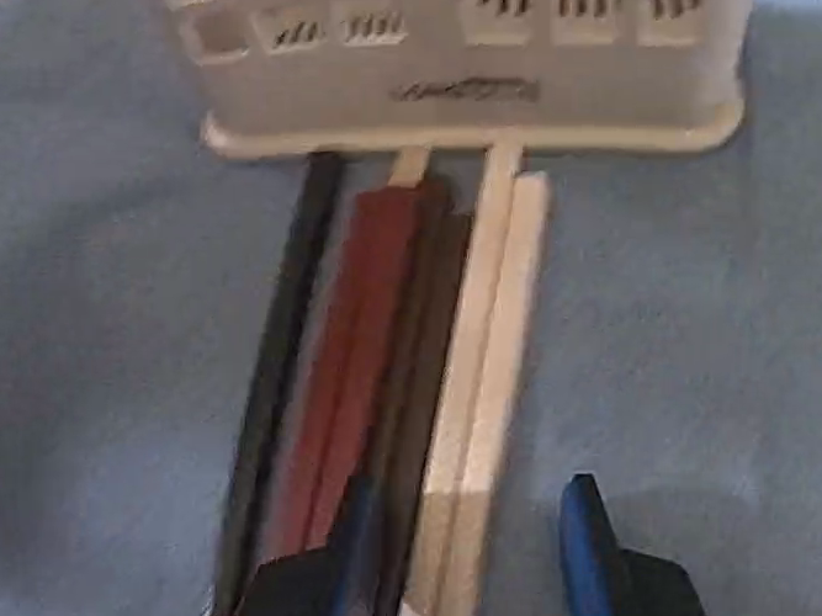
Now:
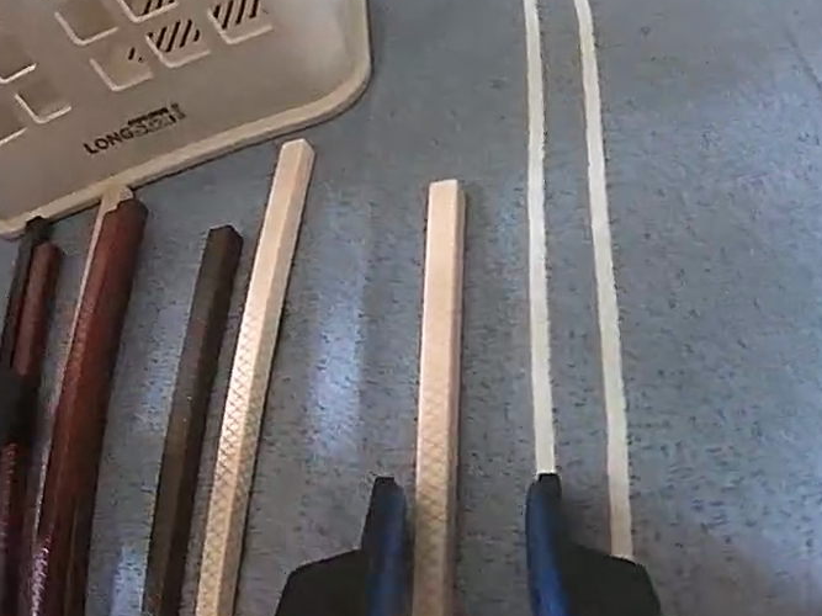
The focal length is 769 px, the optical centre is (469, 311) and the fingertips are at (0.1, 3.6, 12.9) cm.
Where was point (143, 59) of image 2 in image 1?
[531, 20]
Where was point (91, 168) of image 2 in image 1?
[382, 114]
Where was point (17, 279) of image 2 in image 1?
[304, 225]
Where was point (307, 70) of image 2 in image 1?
[694, 98]
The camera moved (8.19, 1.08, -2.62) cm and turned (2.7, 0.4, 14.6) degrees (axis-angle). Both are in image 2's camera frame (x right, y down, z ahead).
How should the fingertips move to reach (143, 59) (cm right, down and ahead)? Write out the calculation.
Match in image 1: (531, 20)
Lens distortion: too large to triangulate
Depth: about 18.0 cm
Right of the camera: about -8.5 cm
Down from the camera: about -6.6 cm
From the fingertips = (right, down, depth) - fingertips = (-8.5, -6.6, 18.0) - (0.1, 3.6, 12.9) = (-8.6, -10.2, 5.1) cm
Between the fingers? no
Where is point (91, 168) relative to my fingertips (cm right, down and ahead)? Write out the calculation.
Match in image 1: (382, 114)
Lens distortion: too large to triangulate
Depth: about 20.4 cm
Right of the camera: about -11.1 cm
Down from the camera: about -4.2 cm
From the fingertips = (right, down, depth) - fingertips = (-11.1, -4.2, 20.4) - (0.1, 3.6, 12.9) = (-11.2, -7.8, 7.5) cm
Between the fingers? no
